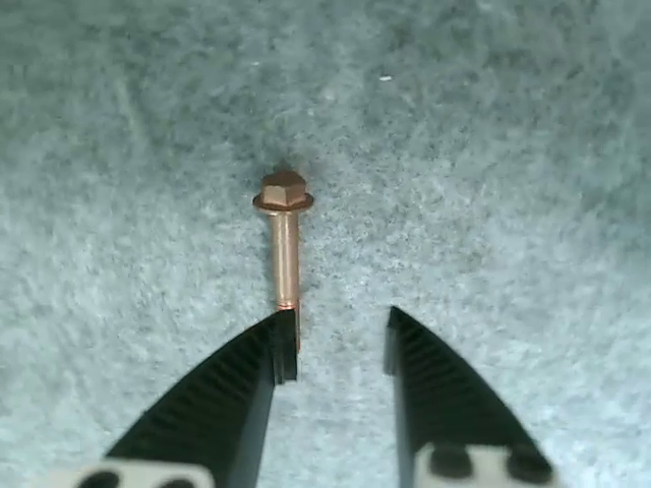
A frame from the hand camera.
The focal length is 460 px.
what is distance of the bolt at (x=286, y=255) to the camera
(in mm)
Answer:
That's 172 millimetres.
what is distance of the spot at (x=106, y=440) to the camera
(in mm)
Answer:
That's 204 millimetres.
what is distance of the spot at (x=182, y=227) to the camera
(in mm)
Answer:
That's 168 millimetres.
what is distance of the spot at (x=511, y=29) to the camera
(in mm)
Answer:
That's 150 millimetres.
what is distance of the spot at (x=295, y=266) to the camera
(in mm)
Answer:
That's 176 millimetres.
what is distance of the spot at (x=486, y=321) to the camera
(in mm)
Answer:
That's 194 millimetres.
